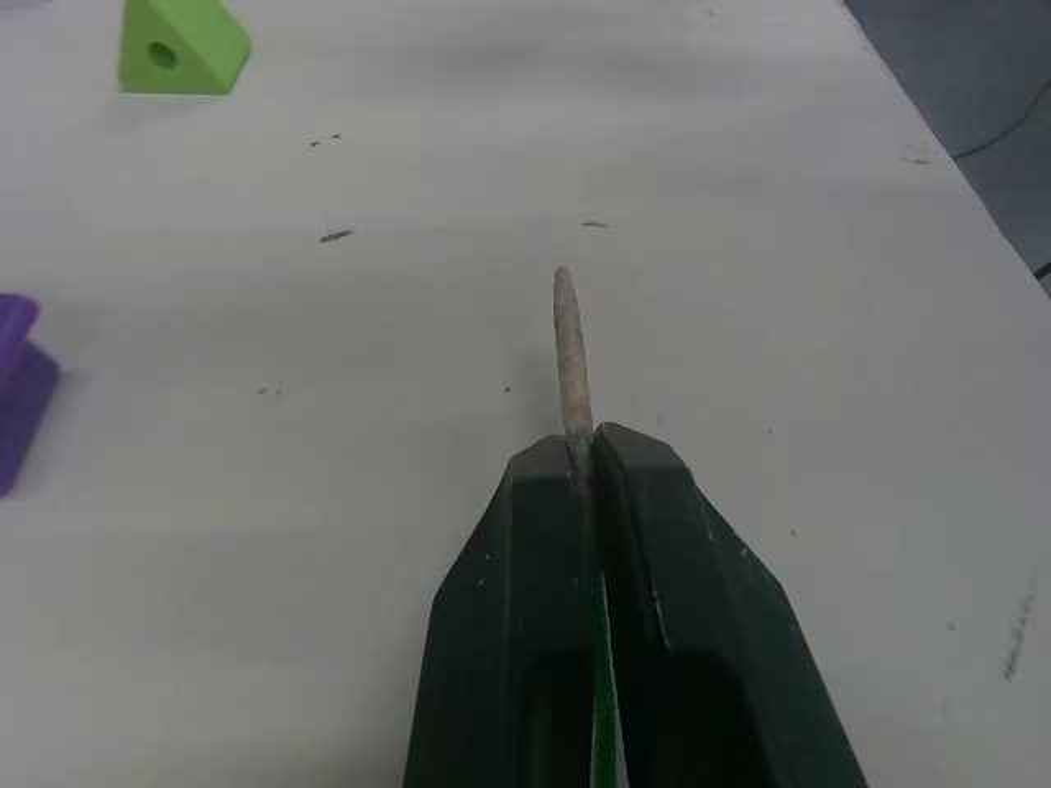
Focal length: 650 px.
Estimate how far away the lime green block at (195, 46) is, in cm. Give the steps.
Actual span ~ 3.6 cm
Edges: (122, 46), (250, 46)
Apparent span = 250 - 122 = 128 px
Depth = focal length * actual span / apparent span = 650 * 3.6 / 128 = 18.3 cm
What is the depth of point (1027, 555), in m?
0.107
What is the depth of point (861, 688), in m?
0.094
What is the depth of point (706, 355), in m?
0.131
